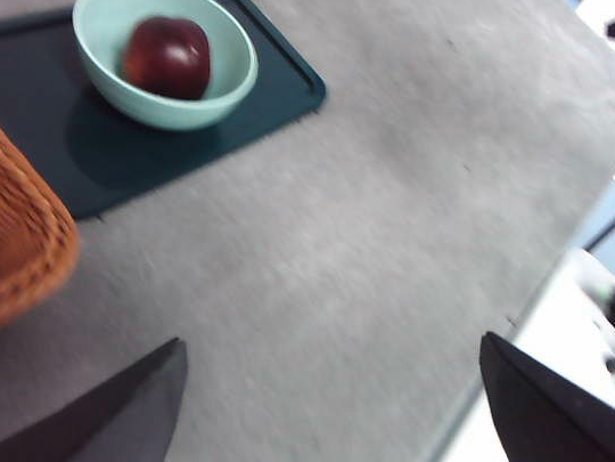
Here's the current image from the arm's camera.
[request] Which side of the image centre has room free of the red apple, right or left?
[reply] right
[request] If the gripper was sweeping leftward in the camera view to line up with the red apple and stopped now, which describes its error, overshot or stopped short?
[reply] stopped short
